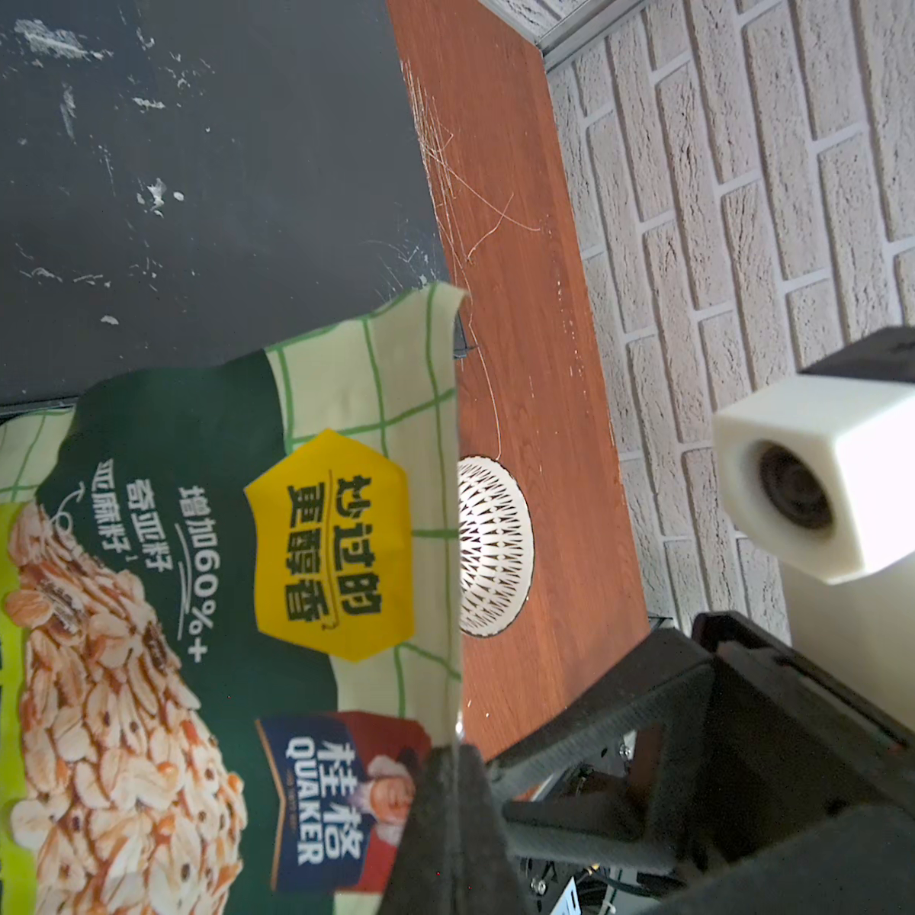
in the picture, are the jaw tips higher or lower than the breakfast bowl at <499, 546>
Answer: lower
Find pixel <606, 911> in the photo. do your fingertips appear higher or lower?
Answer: higher
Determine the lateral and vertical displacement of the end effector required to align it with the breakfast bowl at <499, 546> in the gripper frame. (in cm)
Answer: right: 3.3, then down: 13.5
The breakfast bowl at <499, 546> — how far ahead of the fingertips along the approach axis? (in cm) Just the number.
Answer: 26.1
